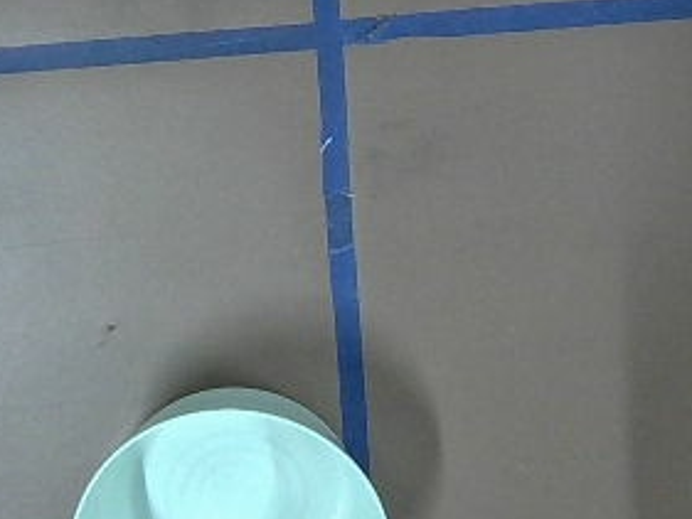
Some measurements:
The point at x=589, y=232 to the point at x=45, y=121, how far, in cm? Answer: 21.3 cm.
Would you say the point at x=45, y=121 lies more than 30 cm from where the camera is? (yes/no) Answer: Yes.
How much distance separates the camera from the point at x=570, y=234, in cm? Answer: 44.8 cm.
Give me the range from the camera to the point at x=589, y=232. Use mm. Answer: 448 mm.
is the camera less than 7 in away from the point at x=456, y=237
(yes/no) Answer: No.
